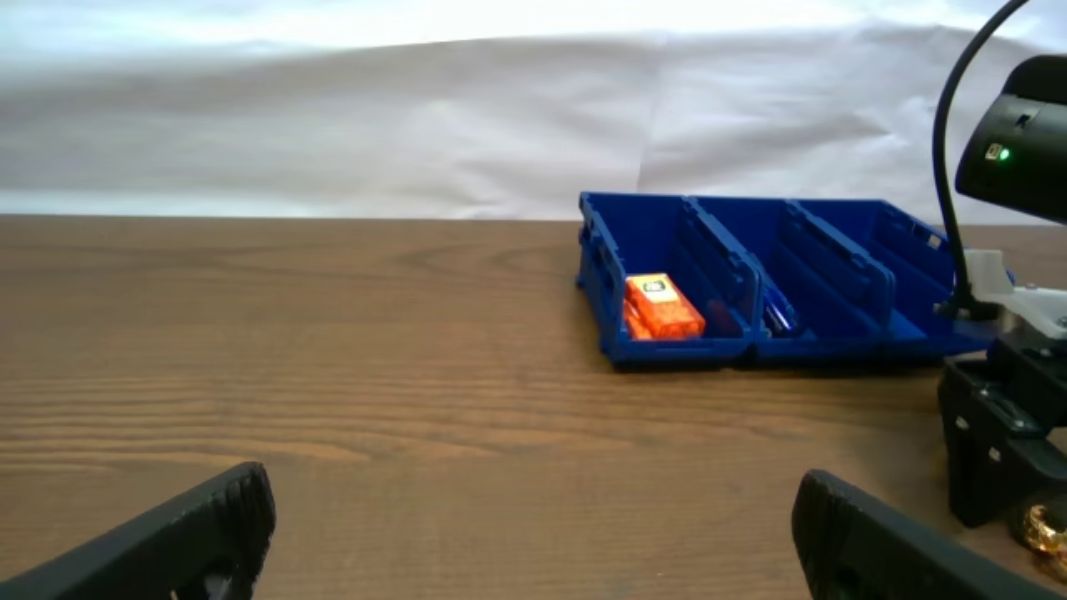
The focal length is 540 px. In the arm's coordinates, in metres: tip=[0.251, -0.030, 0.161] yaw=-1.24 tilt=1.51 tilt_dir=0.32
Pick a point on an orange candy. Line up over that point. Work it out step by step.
Orange candy: pixel (662, 309)
Going straight down, the gripper lands: below the image
Offset right in the image ≈ 0.094 m
Offset up in the image ≈ 0.276 m
Image right, in the arm's axes = (cos(yaw), sin(yaw)) = (cos(-1.24), sin(-1.24)) = (0.325, -0.946)
Image up, in the arm's axes = (-sin(yaw), cos(yaw)) = (0.946, 0.325)
Move = offset right × image right + offset up × image up = 0.094 × (0.325, -0.946) + 0.276 × (0.946, 0.325) = (0.292, 0.001) m
Goal = tip + move = (0.251, -0.030) + (0.292, 0.001) = (0.543, -0.029) m
Length of the move = √(0.292² + 0.001²) = 0.292 m
Lined up already (within 0.02 m)? 0.292 ≥ 0.02, so no
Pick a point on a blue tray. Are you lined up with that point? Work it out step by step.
Blue tray: pixel (867, 340)
Going straight down, the gripper lands: below the image
Offset right in the image ≈ 0.243 m
Offset up in the image ≈ 0.272 m
Image right, in the arm's axes = (cos(yaw), sin(yaw)) = (cos(-1.24), sin(-1.24)) = (0.325, -0.946)
Image up, in the arm's axes = (-sin(yaw), cos(yaw)) = (0.946, 0.325)
Move = offset right × image right + offset up × image up = 0.243 × (0.325, -0.946) + 0.272 × (0.946, 0.325) = (0.336, -0.141) m
Goal = tip + move = (0.251, -0.030) + (0.336, -0.141) = (0.587, -0.171) m
Length of the move = √(0.336² + (-0.141)²) = 0.364 m
Lined up (within 0.02 m)? 0.364 ≥ 0.02, so no
